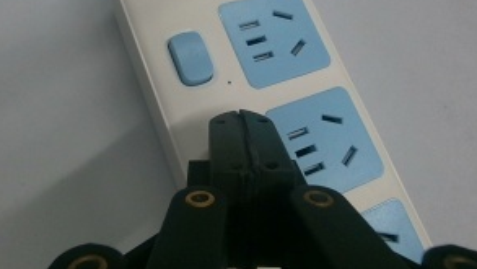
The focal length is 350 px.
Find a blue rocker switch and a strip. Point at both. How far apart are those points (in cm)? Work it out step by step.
Blue rocker switch: pixel (189, 59), depth ≈ 11.8 cm
Strip: pixel (251, 77), depth ≈ 12.3 cm
Offset in the image plane ≈ 2.2 cm
Depth offset = 12.3 − 11.8 = 0.5 cm
Total distance = √(offset in the image plane² + depth offset²) = √(2.2² + 0.5²) = 2.3 cm
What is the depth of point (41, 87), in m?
0.137
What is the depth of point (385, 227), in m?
0.119
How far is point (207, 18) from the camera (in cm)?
12.6
